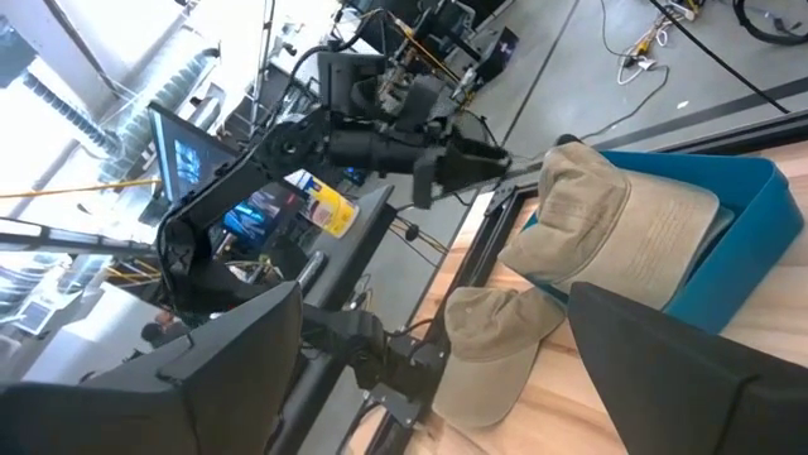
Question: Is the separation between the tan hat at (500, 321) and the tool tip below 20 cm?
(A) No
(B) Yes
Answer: A

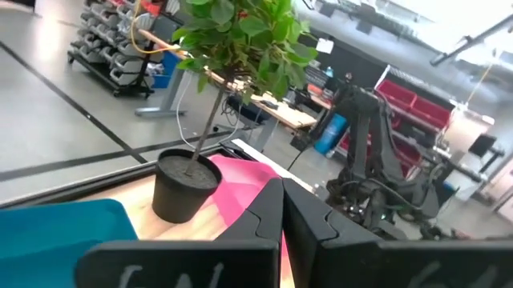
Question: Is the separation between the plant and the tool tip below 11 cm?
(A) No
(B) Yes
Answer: A

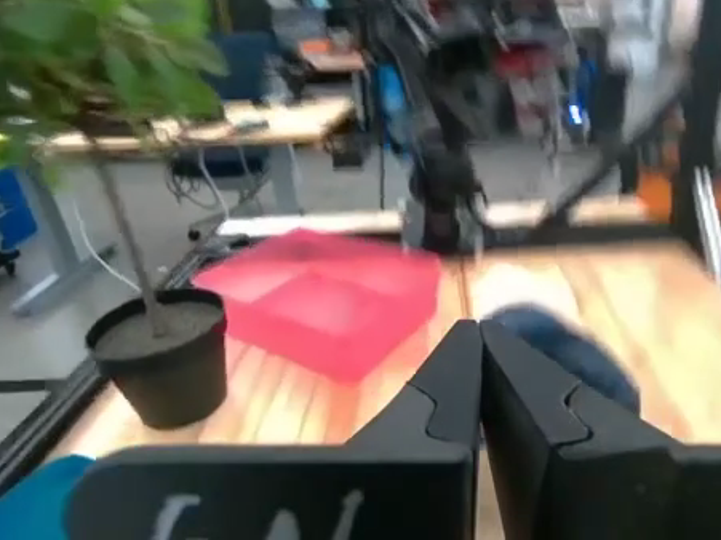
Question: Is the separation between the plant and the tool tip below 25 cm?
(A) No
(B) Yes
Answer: A

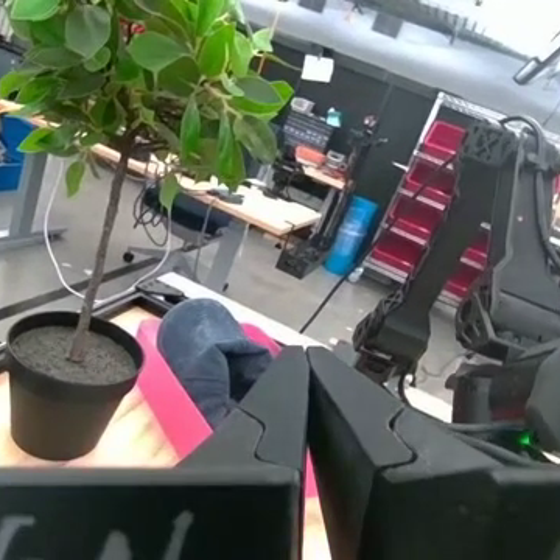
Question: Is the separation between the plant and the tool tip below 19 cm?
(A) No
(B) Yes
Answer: A

